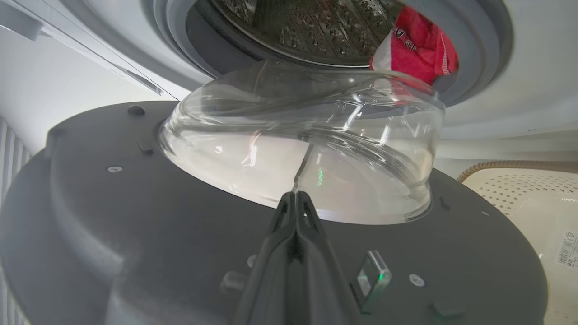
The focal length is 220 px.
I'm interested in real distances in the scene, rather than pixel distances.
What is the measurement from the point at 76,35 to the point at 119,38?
35mm

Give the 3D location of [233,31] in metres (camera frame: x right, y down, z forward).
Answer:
(-0.069, -0.192, 0.281)

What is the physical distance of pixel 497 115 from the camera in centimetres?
24.7

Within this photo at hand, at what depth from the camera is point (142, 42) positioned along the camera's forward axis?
22.5 cm

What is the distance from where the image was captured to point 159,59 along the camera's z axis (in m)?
0.26

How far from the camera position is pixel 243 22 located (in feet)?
0.96

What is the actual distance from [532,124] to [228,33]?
378 millimetres

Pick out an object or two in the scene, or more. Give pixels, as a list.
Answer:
- clothes (419, 49)
- gasket (490, 54)
- washing machine (533, 99)

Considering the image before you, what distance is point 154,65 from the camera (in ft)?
0.89

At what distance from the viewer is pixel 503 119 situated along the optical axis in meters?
0.25

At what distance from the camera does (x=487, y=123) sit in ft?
0.90

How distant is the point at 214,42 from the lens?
25.1 centimetres

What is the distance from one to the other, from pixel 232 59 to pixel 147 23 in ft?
0.38

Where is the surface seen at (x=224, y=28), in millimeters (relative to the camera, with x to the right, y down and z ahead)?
(-76, -184, 264)

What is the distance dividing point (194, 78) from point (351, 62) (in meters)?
0.27
